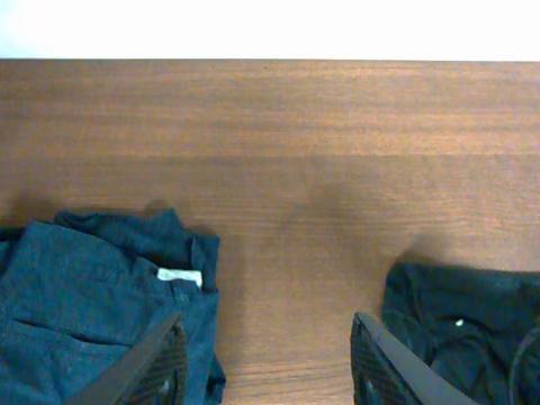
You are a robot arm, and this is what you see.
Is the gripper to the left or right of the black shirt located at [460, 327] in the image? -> Left.
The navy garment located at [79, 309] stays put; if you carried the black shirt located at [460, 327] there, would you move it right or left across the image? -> Left.
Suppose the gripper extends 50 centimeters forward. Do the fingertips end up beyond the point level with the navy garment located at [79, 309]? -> Yes.
